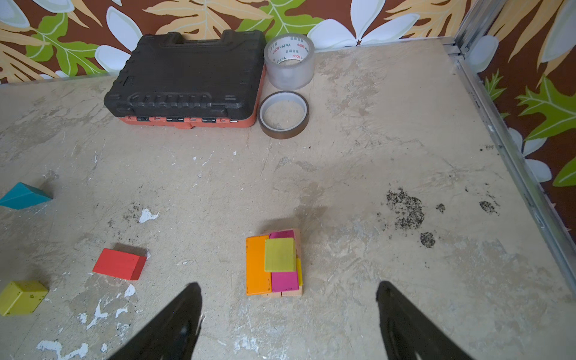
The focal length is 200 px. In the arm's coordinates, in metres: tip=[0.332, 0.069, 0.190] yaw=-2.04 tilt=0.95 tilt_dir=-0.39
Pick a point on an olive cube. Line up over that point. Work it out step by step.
Olive cube: pixel (279, 254)
Where the gripper would land: (301, 292)
Error right in the image ≈ -0.019 m
Error up in the image ≈ 0.032 m
Image right, in the arm's axes = (cos(yaw), sin(yaw)) = (cos(-2.04), sin(-2.04)) = (-0.452, -0.892)
Image up, in the arm's axes = (-sin(yaw), cos(yaw)) = (0.892, -0.452)
Move = error right · image right + error up · image up = -0.019 · (-0.452, -0.892) + 0.032 · (0.892, -0.452) = (0.037, 0.002) m
Goal = tip + move = (0.332, 0.069) + (0.037, 0.002) = (0.369, 0.071) m
Length of the move = √(0.037² + 0.002²) = 0.037 m
Already lined up (within 0.02 m)? 0.037 ≥ 0.02, so no
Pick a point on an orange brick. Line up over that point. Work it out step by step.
Orange brick: pixel (257, 265)
Where the gripper would land: (301, 292)
Error right in the image ≈ -0.048 m
Error up in the image ≈ 0.027 m
Image right, in the arm's axes = (cos(yaw), sin(yaw)) = (cos(-2.04), sin(-2.04)) = (-0.452, -0.892)
Image up, in the arm's axes = (-sin(yaw), cos(yaw)) = (0.892, -0.452)
Move = error right · image right + error up · image up = -0.048 · (-0.452, -0.892) + 0.027 · (0.892, -0.452) = (0.046, 0.031) m
Goal = tip + move = (0.332, 0.069) + (0.046, 0.031) = (0.378, 0.100) m
Length of the move = √(0.046² + 0.031²) = 0.055 m
Already lined up (within 0.02 m)? 0.055 ≥ 0.02, so no
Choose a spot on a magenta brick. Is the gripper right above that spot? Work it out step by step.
Magenta brick: pixel (285, 280)
Where the gripper would land: (301, 292)
Error right in the image ≈ -0.016 m
Error up in the image ≈ 0.011 m
Image right, in the arm's axes = (cos(yaw), sin(yaw)) = (cos(-2.04), sin(-2.04)) = (-0.452, -0.892)
Image up, in the arm's axes = (-sin(yaw), cos(yaw)) = (0.892, -0.452)
Move = error right · image right + error up · image up = -0.016 · (-0.452, -0.892) + 0.011 · (0.892, -0.452) = (0.017, 0.009) m
Goal = tip + move = (0.332, 0.069) + (0.017, 0.009) = (0.349, 0.078) m
Length of the move = √(0.017² + 0.009²) = 0.019 m
Lined up (within 0.02 m)? 0.019 < 0.02, so yes
